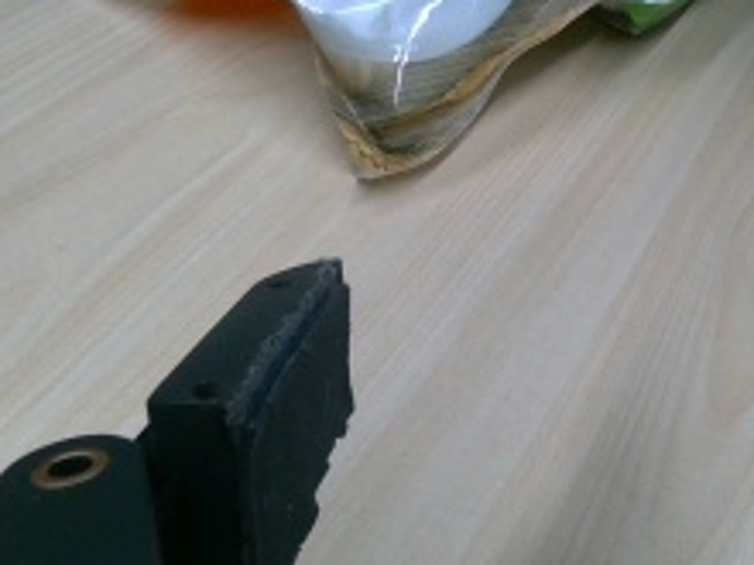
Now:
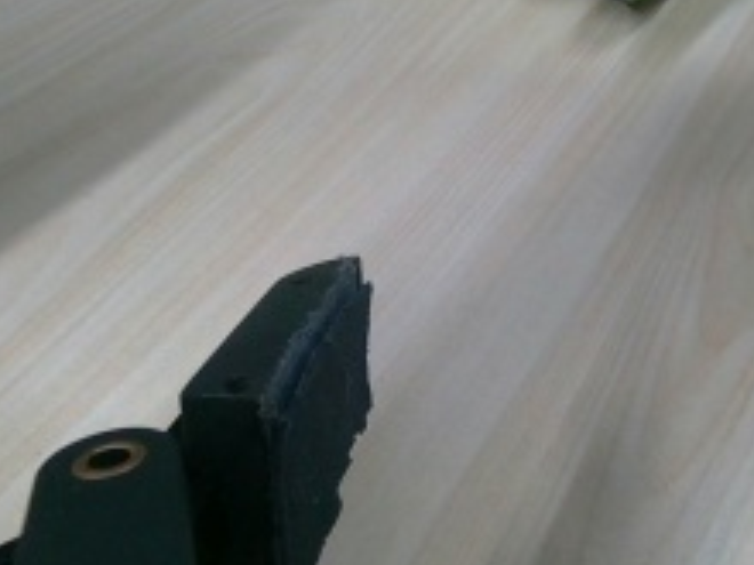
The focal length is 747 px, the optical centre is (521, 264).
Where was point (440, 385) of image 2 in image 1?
[435, 460]
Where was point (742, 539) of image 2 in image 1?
out of view
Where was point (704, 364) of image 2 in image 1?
[719, 434]
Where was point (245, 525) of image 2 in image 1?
on the gripper
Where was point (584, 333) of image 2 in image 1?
[590, 400]
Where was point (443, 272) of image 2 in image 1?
[439, 331]
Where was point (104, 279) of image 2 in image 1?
[74, 342]
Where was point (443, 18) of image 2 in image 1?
hidden
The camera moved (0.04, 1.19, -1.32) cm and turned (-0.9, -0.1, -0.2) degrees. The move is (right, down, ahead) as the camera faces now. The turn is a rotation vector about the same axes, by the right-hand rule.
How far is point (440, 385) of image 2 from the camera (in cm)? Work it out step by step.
In image 1: (435, 460)
Lens distortion: small
Without the rotation = (435, 460) rotated by (0.9, 0.1, 0.2) degrees = (436, 447)
Shift in y = 447 - 385 = 62 px
Pixels from centre = 447 - 264 = 183 px
Depth = (focal length * move down - pixels from centre * move ahead) / shift = (747 * 1.19 - 183 * (-1.32)) / 62 = (888.93 - (-241.56)) / 62 = 1130.49 / 62 = 18.2 cm
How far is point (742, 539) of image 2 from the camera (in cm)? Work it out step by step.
In image 1: out of view, so can't triangulate
Estimated depth ≈ 16.2 cm
